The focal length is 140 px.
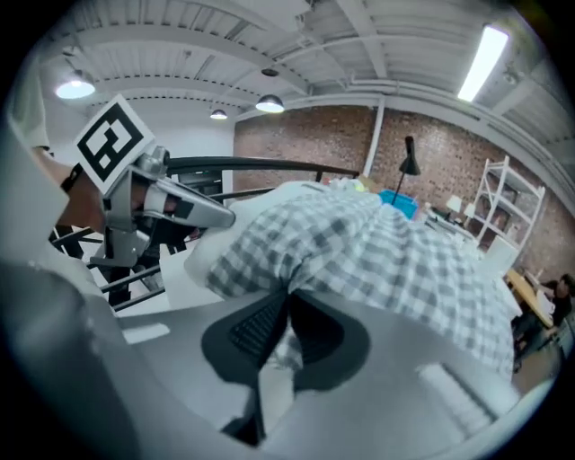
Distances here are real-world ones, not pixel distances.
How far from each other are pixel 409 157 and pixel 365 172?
2.062 meters

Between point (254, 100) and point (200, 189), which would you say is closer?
point (254, 100)

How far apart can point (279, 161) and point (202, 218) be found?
3.106 feet

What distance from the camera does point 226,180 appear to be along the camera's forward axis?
19.425 feet

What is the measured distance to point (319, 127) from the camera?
283.2 cm

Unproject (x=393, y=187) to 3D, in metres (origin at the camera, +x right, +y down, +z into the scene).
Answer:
(1.974, -0.677, 2.136)

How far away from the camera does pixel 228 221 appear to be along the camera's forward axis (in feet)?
0.507

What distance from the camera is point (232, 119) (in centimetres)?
481.3

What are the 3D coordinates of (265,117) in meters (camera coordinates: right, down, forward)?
(-0.794, -3.601, 3.884)

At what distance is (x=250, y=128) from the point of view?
14.827 feet

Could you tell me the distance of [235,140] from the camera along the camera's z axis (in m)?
5.376

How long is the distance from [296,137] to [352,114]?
61.31 inches

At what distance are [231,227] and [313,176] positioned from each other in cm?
344.1

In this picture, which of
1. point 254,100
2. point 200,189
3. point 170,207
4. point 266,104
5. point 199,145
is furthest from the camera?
point 200,189

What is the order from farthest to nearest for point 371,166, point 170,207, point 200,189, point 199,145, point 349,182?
point 200,189
point 199,145
point 371,166
point 349,182
point 170,207

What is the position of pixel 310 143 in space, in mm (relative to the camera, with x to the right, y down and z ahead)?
(542, -2020, 3116)

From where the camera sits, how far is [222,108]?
424.0 centimetres

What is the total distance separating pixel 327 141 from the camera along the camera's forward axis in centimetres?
281.4

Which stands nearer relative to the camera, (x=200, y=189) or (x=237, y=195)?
(x=237, y=195)

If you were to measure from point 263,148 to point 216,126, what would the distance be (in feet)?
8.412

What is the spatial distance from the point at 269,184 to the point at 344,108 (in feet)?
10.188

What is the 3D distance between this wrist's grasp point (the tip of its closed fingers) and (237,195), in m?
0.858

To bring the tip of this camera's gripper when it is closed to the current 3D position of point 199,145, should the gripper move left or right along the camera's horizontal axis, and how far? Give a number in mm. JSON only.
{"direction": "left", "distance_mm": 3573}

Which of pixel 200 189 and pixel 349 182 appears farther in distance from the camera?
pixel 200 189

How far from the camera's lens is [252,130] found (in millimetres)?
4452

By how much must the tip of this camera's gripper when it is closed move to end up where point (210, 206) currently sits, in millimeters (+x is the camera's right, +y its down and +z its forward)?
(-81, -72, 33)
